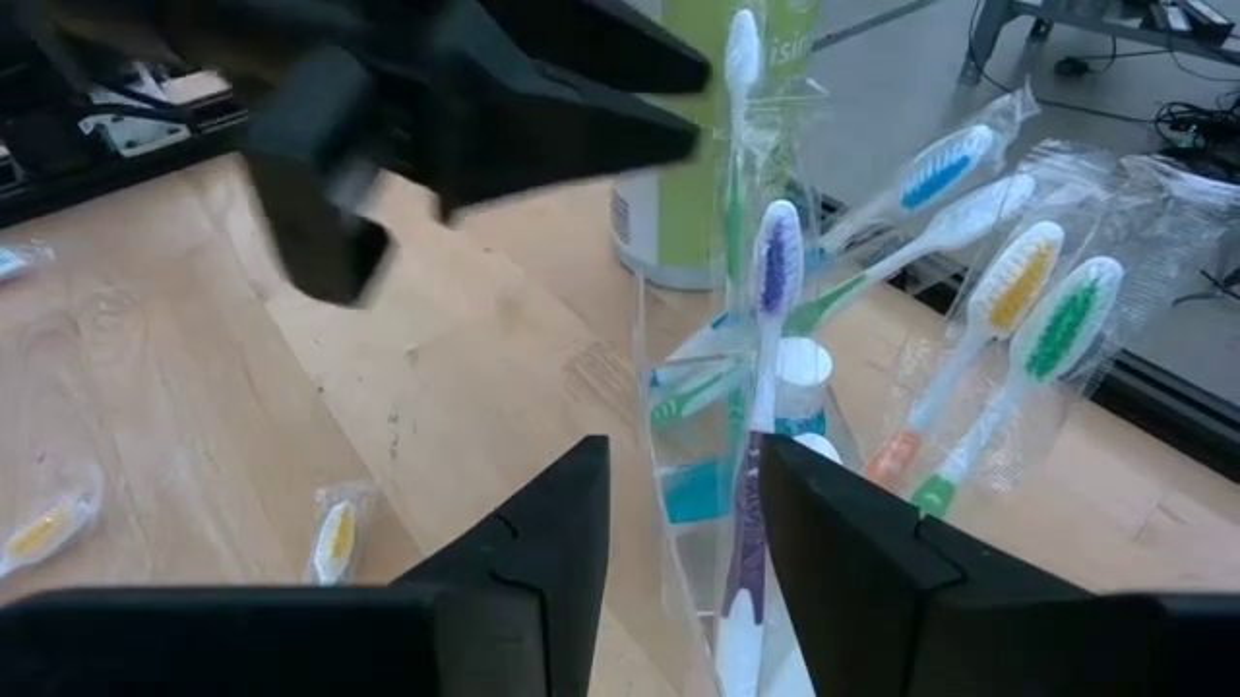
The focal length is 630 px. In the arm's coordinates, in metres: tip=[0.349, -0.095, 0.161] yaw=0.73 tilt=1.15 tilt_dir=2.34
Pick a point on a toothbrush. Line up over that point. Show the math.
Toothbrush: pixel (1053, 339)
Where the gripper would land: below the image
Gap right in the image ≈ 0.086 m
Gap up in the image ≈ 0.037 m
Image right, in the arm's axes = (cos(yaw), sin(yaw)) = (cos(0.73), sin(0.73)) = (0.745, 0.667)
Image up, in the arm's axes = (-sin(yaw), cos(yaw)) = (-0.667, 0.745)
Move = gap right · image right + gap up · image up = 0.086 · (0.745, 0.667) + 0.037 · (-0.667, 0.745) = (0.039, 0.085) m
Goal = tip + move = (0.349, -0.095) + (0.039, 0.085) = (0.388, -0.010) m
Distance to move = √(0.039² + 0.085²) = 0.094 m
Already lined up (within 0.02 m)? 0.094 ≥ 0.02, so no
